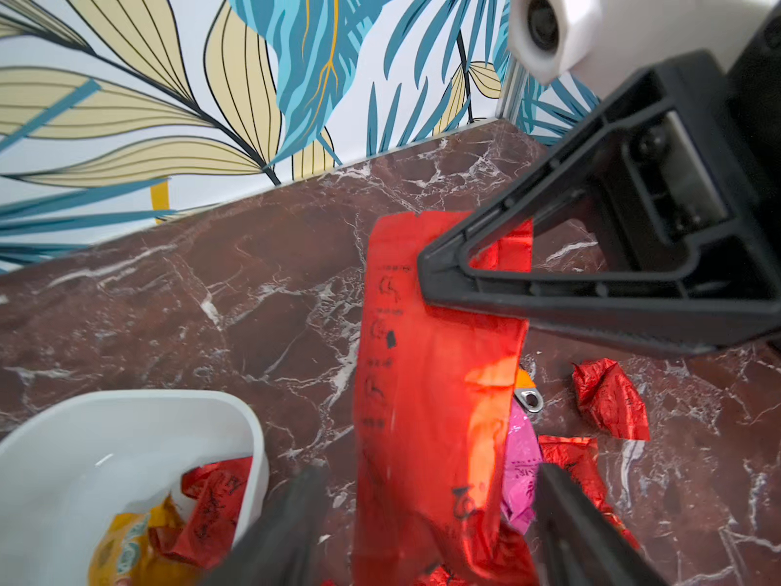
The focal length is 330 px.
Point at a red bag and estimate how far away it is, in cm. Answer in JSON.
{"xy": [437, 359], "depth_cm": 9.0}
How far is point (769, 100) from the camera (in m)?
0.074
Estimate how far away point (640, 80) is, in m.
0.084
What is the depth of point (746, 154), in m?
0.073
